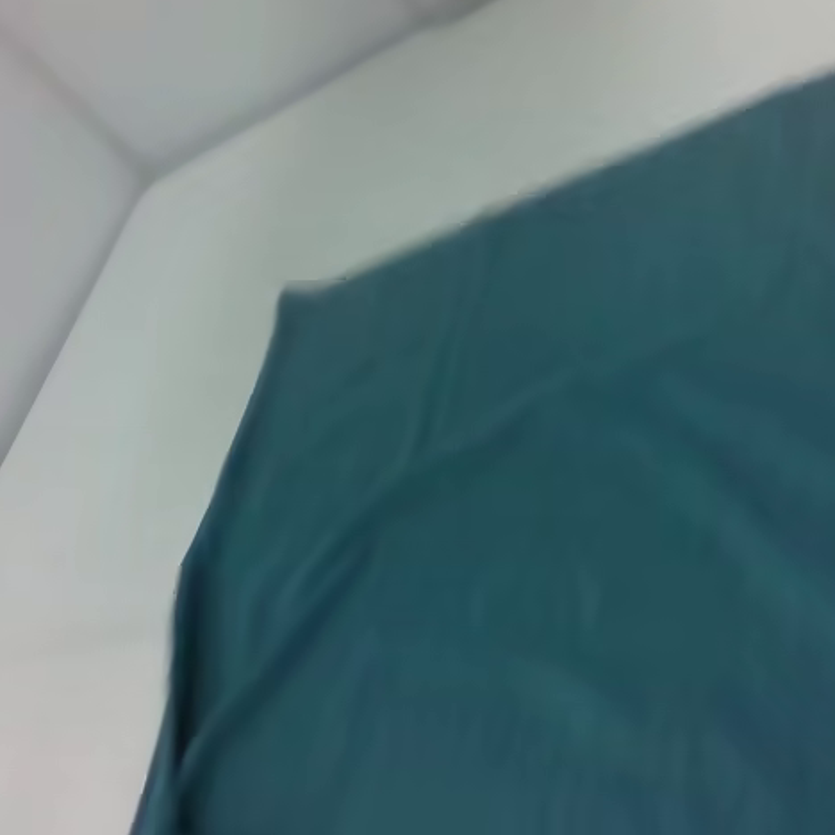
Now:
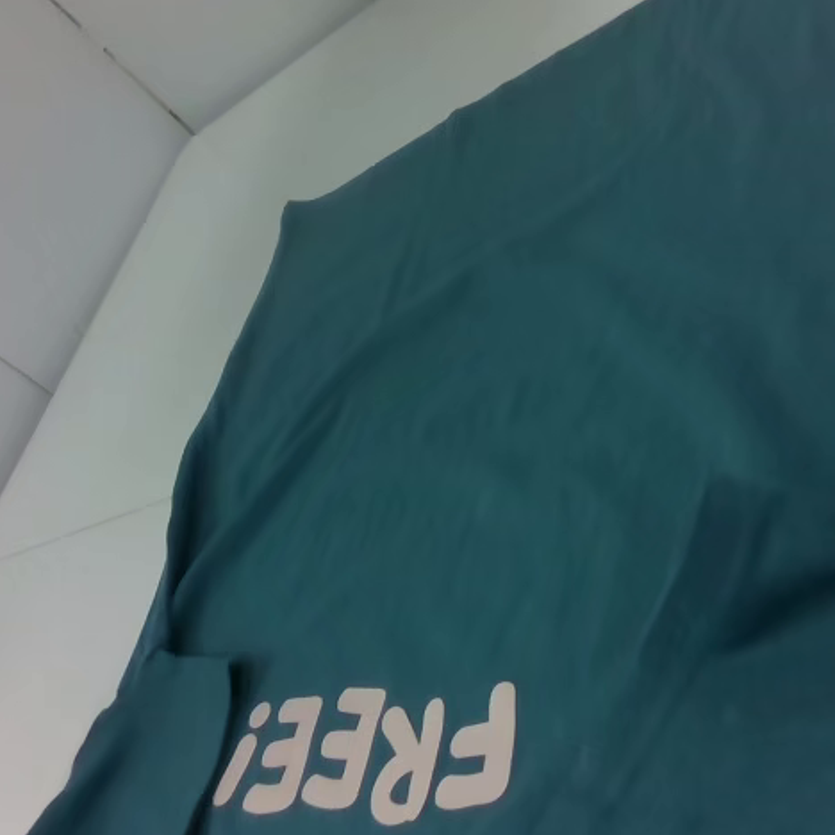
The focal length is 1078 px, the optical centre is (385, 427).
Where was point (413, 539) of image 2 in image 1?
[486, 757]
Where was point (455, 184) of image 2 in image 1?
[492, 301]
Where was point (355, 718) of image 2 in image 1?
out of view
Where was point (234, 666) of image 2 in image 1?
out of view
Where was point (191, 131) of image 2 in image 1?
[152, 174]
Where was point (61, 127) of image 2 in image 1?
[13, 168]
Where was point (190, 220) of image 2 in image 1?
[157, 280]
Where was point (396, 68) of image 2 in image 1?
[401, 144]
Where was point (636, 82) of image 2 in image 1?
[711, 218]
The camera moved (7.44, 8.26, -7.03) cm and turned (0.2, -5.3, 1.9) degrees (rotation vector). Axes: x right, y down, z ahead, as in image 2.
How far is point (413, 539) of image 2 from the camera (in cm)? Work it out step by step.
Same point in image 1: (486, 757)
Lens distortion: small
Without the rotation = (486, 757) rotated by (-0.2, 5.3, -1.9) degrees = (599, 760)
Parallax in y = 760 - 539 = 221 px
Pixels from centre = 760 - 427 = 333 px
Depth = (focal length * move down - pixels from centre * move ahead) / parallax = (1078 * 8.26 - 333 * (-7.03)) / 221 = (8904.28 - (-2340.99)) / 221 = 11245.27 / 221 = 50.9 cm
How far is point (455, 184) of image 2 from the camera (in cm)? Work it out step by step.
Same point in image 1: (492, 301)
Lens distortion: small
Without the rotation = (492, 301) rotated by (-0.2, 5.3, -1.9) degrees = (590, 298)
Parallax in x = 590 - 455 = 135 px
Pixels from centre = 590 - 385 = 205 px
Depth = (focal length * move right - pixels from centre * move ahead) / parallax = (1078 * 7.44 - 205 * (-7.03)) / 135 = (8020.32 - (-1441.15)) / 135 = 9461.47 / 135 = 70.1 cm
